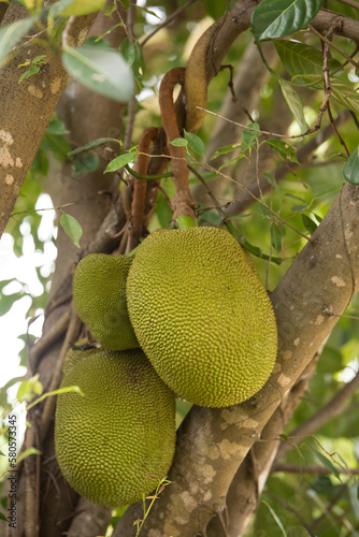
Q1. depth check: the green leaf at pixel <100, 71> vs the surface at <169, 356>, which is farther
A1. surface at <169, 356>

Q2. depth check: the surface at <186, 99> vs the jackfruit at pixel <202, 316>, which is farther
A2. surface at <186, 99>

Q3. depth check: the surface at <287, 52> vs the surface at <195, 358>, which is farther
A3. surface at <287, 52>

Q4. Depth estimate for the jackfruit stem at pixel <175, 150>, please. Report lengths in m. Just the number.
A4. 1.71

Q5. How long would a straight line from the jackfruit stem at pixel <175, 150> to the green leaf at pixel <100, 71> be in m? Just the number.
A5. 0.69

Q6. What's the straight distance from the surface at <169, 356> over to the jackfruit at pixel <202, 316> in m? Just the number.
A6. 0.10

